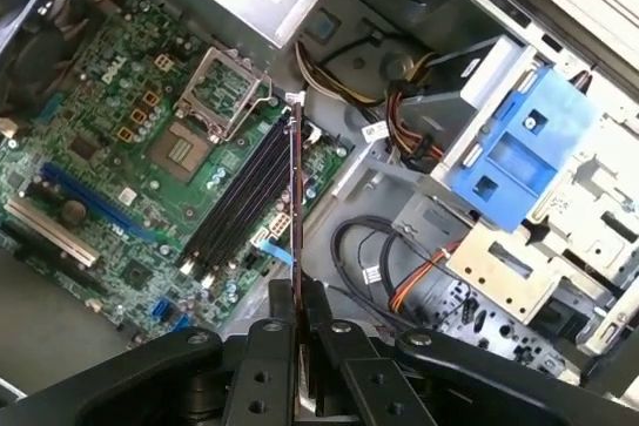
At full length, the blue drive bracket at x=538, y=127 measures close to 81mm.
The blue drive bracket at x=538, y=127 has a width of 45mm.
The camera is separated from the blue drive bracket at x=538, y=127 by 246mm.
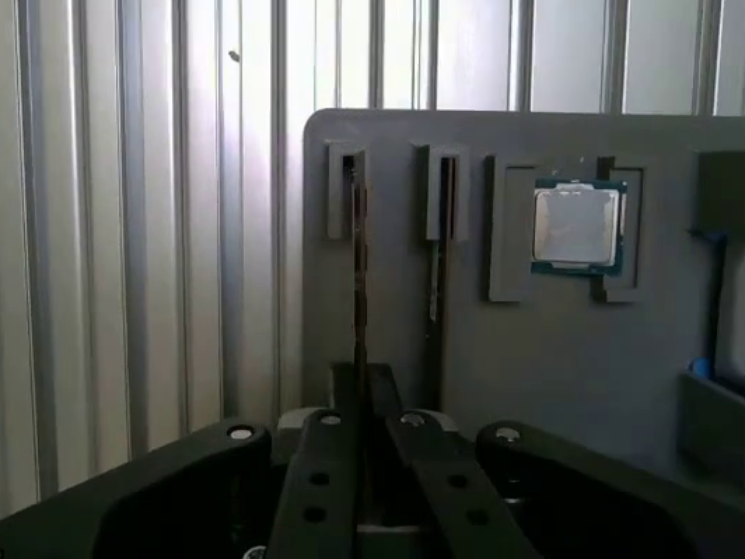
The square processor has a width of 33mm.
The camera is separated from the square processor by 215mm.
